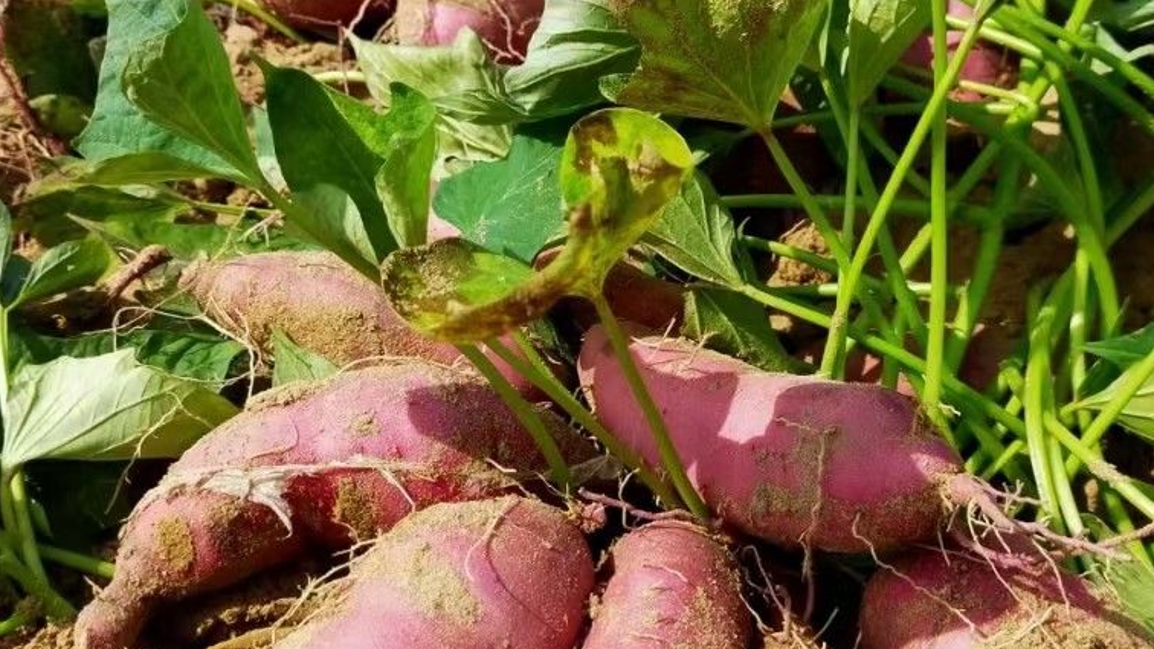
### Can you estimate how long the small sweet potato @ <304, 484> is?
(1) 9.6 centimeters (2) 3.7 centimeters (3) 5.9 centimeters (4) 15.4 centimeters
(4)

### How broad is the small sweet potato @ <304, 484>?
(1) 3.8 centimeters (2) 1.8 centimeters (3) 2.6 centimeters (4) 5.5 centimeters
(4)

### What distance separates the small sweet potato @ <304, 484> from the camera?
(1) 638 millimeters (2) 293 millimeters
(1)

